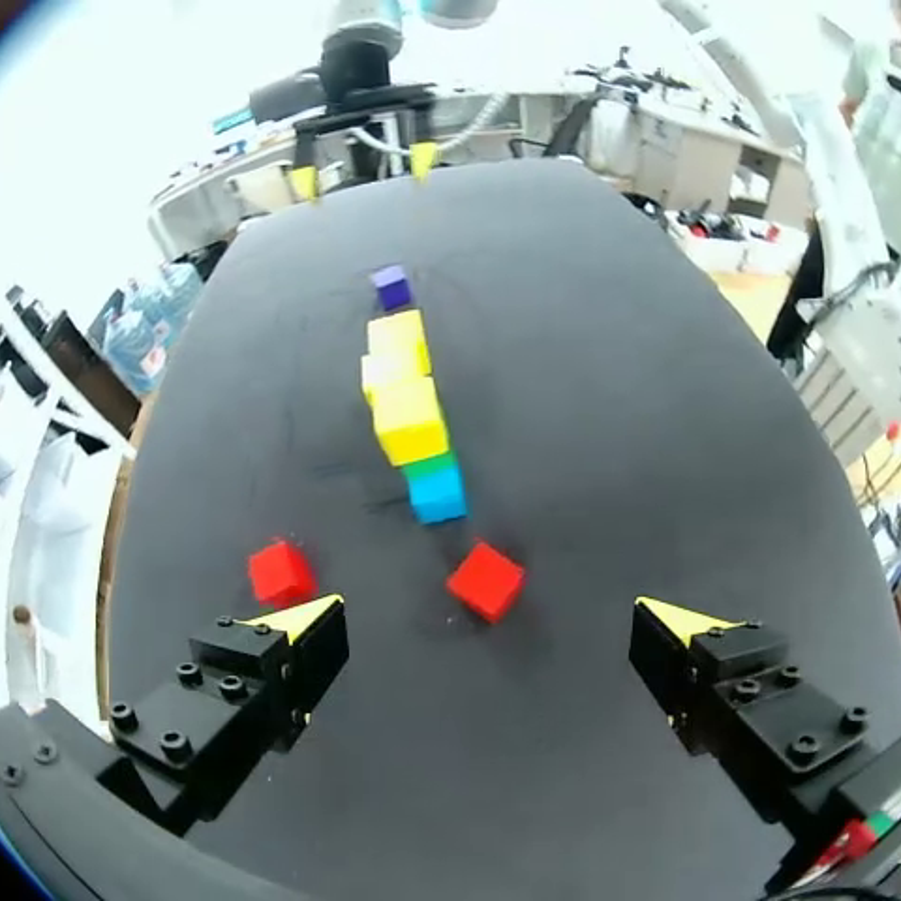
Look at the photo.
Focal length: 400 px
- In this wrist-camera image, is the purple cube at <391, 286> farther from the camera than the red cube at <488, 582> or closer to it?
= farther
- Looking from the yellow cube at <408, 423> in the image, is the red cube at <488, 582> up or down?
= down
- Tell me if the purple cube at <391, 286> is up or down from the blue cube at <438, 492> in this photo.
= up
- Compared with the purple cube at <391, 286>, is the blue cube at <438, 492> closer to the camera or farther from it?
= closer
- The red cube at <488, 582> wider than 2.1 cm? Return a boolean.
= true
